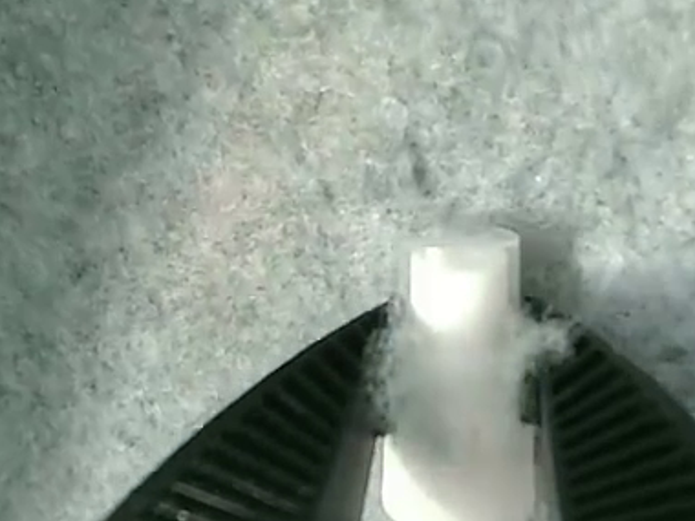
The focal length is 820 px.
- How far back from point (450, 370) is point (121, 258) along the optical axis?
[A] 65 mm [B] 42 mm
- B
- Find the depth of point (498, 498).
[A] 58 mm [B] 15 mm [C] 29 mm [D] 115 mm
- D
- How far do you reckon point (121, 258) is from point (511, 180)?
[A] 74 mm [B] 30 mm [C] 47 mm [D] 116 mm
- A
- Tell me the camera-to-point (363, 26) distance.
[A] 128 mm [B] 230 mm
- A
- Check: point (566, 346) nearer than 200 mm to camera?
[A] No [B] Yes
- B
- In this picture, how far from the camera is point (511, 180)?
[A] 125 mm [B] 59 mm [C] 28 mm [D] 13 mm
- A
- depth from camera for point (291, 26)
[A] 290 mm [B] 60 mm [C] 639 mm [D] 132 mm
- D
